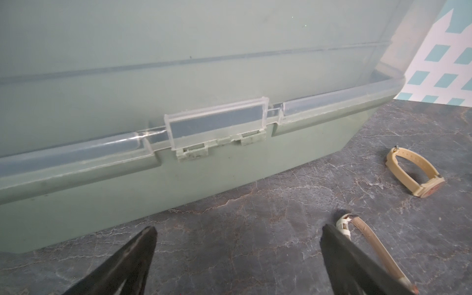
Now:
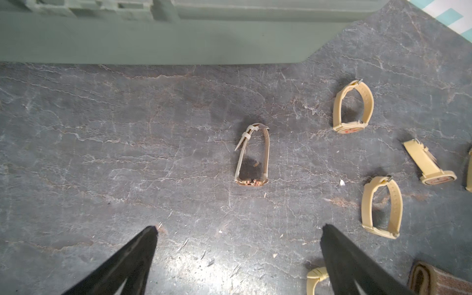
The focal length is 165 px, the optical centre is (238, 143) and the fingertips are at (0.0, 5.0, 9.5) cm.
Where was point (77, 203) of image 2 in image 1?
out of view
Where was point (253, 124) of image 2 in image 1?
[342, 217]
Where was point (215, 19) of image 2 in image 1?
[297, 128]
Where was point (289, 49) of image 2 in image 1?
[336, 139]
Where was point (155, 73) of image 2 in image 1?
[223, 200]
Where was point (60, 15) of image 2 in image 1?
[194, 158]
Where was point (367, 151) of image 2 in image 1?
[464, 207]
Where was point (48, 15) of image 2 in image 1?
[186, 160]
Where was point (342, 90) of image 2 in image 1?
[390, 158]
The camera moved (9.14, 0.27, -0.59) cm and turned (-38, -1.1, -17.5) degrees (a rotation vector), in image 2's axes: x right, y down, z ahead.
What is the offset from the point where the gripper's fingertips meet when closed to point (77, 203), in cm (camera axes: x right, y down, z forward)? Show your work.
Match in image 1: out of view, so can't triangulate
Estimated depth ≈ 18.6 cm
Right of the camera ≈ -18.2 cm
Down from the camera ≈ 6.4 cm
From the fingertips = (right, down, depth) - fingertips = (-18.2, 6.4, 18.6) - (0.0, 5.0, 9.5) = (-18.2, 1.4, 9.1) cm
Would closing now pinch that exact spot? no
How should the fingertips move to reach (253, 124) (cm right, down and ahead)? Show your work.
Match in image 1: (342, 217)
Lens distortion: small
Without the rotation = (342, 217) rotated by (38, 1.1, 17.5) degrees = (326, 130)
Disparity in x = 326 - 253 = 73 px
Pixels from centre = 326 - 238 = 88 px
Depth = (focal length * move right - pixels from centre * move ahead) / disparity = (165 * 9.14 - 88 * (-0.59)) / 73 = (1508.1 - (-51.92)) / 73 = 1560.02 / 73 = 21.4 cm
Right of the camera ≈ 1.9 cm
Down from the camera ≈ -2.3 cm
From the fingertips = (right, down, depth) - fingertips = (1.9, -2.3, 21.4) - (0.0, 5.0, 9.5) = (1.9, -7.3, 11.9) cm
Would closing now pinch that exact spot? no
